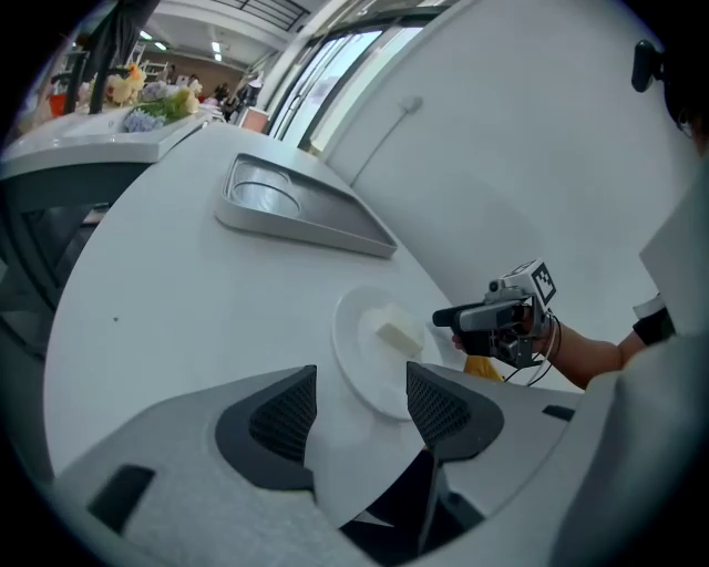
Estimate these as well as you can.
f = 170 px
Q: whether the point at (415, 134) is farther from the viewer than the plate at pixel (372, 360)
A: Yes
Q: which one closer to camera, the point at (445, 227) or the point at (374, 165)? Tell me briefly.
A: Going with the point at (445, 227).
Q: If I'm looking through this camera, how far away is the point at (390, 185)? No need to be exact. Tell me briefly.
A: Estimated at 27 inches.
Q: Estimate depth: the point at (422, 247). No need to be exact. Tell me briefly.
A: Estimated at 24 inches.
